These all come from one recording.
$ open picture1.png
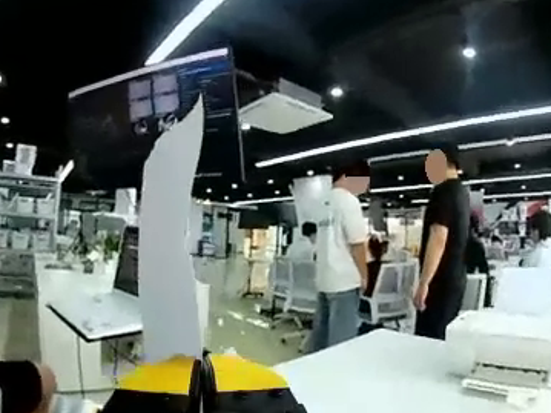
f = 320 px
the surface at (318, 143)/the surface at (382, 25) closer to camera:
the surface at (382, 25)
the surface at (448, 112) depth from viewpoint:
382 cm
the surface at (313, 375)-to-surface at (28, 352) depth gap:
102 cm
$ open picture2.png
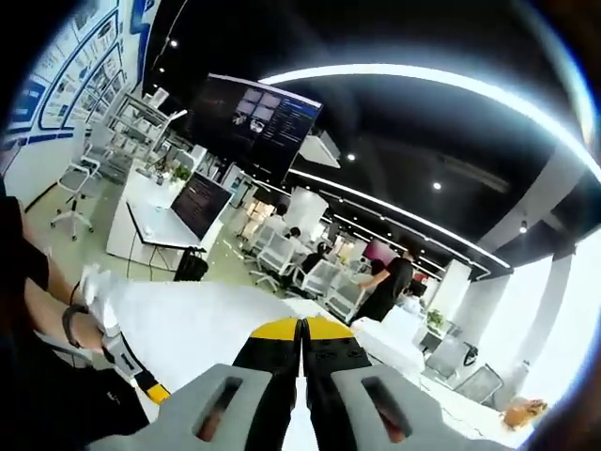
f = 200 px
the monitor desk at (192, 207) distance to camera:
75 cm
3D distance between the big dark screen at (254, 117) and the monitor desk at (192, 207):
45 cm
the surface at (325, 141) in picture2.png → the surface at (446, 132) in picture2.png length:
190 cm
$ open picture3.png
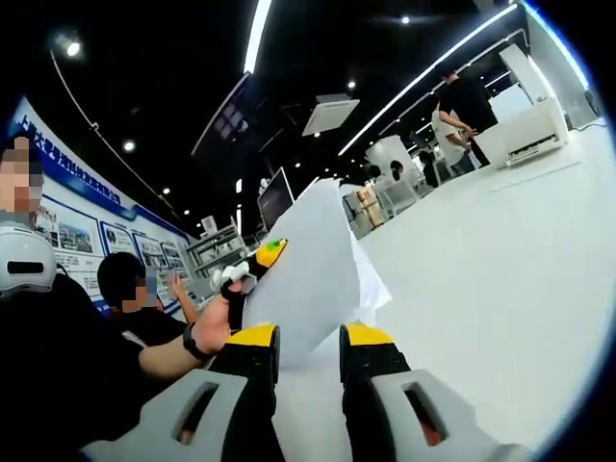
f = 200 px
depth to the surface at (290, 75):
218 cm
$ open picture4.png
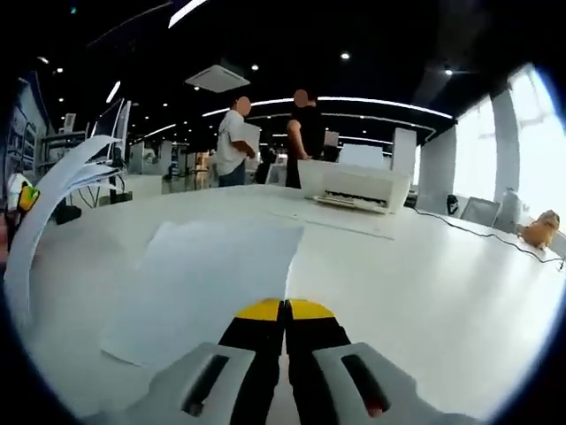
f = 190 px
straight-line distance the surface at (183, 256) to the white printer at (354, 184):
61 cm
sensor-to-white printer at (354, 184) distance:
65 cm
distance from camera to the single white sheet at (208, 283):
16 cm
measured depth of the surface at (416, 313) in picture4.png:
12 cm
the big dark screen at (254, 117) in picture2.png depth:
67 cm
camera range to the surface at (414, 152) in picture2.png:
239 cm
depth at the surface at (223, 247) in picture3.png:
458 cm
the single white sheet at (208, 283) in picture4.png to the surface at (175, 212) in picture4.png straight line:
31 cm
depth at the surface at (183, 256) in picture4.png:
20 cm
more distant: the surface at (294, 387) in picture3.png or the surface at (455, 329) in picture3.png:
the surface at (294, 387) in picture3.png
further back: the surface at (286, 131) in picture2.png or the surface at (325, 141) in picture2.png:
the surface at (325, 141) in picture2.png
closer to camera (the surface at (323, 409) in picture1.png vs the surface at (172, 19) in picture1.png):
the surface at (323, 409) in picture1.png
